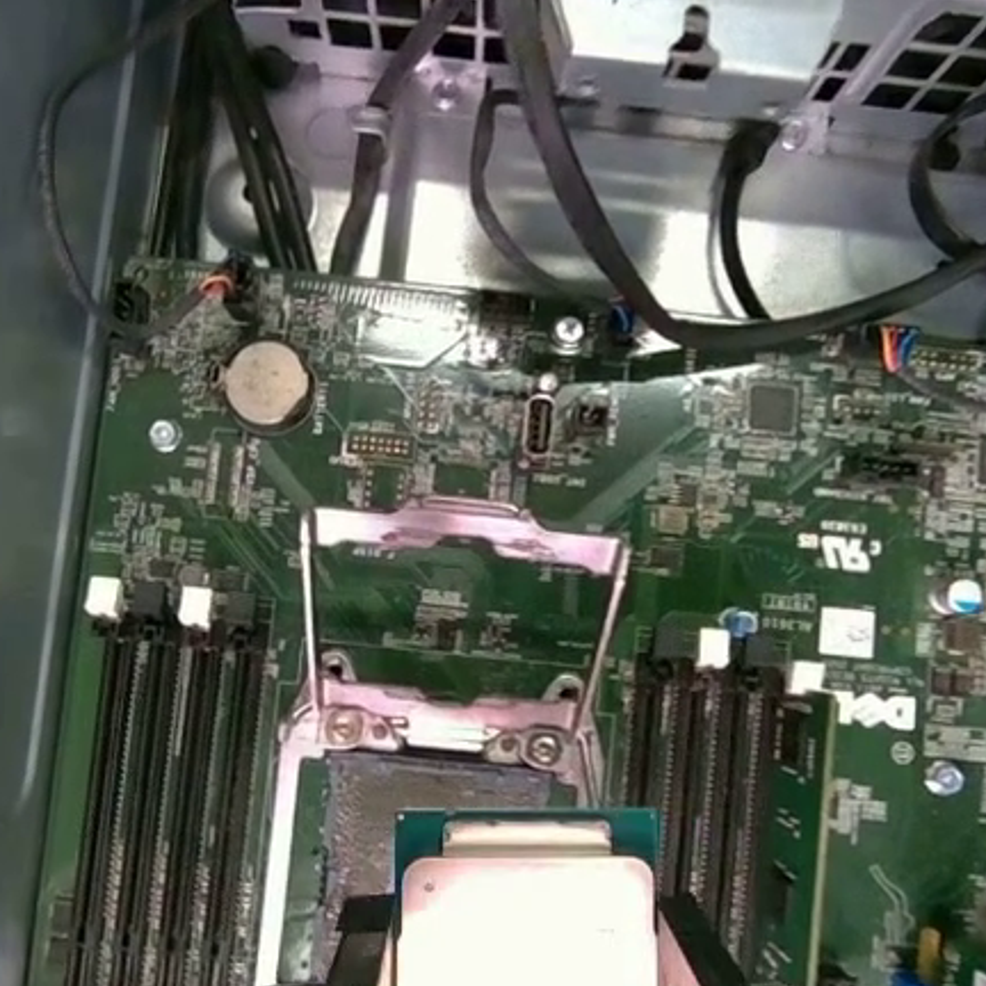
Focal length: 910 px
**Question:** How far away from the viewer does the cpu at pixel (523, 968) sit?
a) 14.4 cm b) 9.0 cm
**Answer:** a) 14.4 cm

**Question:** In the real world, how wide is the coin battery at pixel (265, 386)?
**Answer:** 2.1 cm

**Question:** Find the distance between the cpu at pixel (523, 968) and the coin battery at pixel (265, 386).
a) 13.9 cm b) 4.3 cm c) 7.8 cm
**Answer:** a) 13.9 cm

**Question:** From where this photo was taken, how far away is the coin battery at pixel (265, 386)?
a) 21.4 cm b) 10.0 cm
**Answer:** a) 21.4 cm

